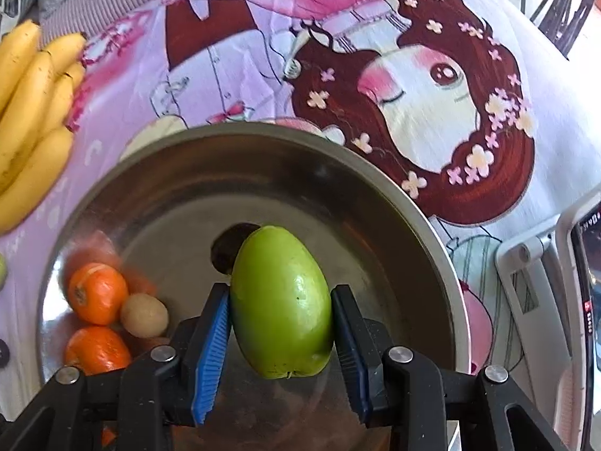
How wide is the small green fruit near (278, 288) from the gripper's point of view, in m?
~0.034m.
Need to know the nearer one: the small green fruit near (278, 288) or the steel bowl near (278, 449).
The small green fruit.
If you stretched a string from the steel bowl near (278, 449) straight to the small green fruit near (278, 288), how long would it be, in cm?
~10.5cm.
